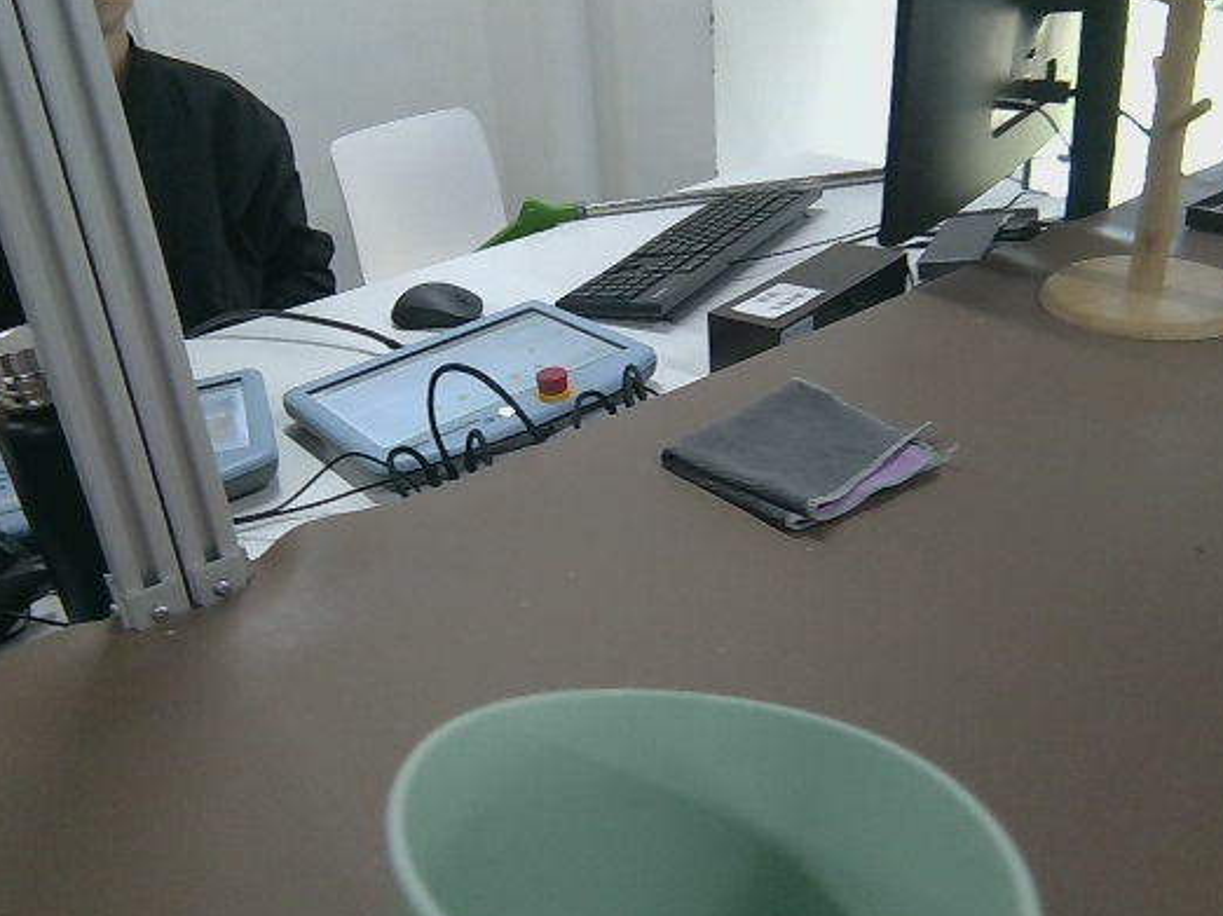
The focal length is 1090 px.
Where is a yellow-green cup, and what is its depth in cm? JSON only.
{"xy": [610, 835], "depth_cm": 16.0}
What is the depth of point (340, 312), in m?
1.268
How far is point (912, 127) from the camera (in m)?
0.883
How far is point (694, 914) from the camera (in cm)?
16.1
